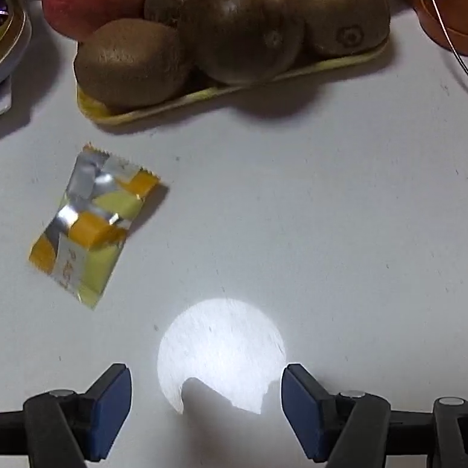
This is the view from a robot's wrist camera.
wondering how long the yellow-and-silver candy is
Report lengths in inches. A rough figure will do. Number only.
3
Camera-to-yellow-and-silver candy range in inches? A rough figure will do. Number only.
9
